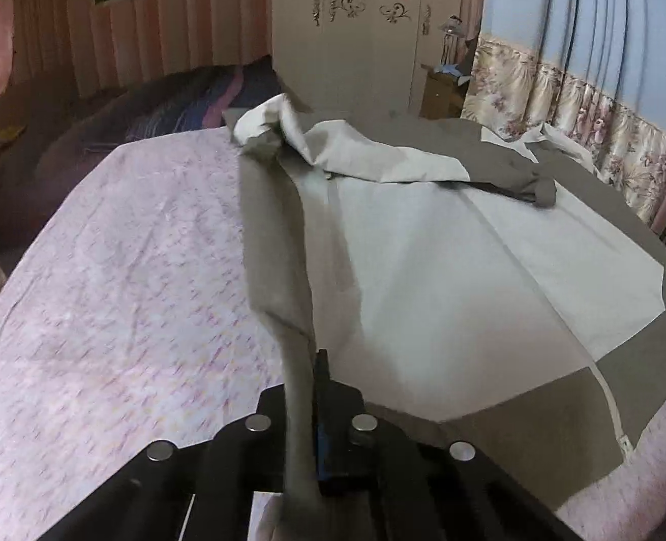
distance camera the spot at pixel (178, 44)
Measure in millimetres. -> Somewhere near 2226 mm.
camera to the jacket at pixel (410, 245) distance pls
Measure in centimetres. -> The jacket at pixel (410, 245) sits about 27.1 cm away.
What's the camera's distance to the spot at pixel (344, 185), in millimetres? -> Maybe 333 mm.
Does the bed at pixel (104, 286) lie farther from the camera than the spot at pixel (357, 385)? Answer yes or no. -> yes
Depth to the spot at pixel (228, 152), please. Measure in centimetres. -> About 43.4 cm.
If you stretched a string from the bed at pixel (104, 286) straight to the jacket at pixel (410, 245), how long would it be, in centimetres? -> roughly 27.9 cm
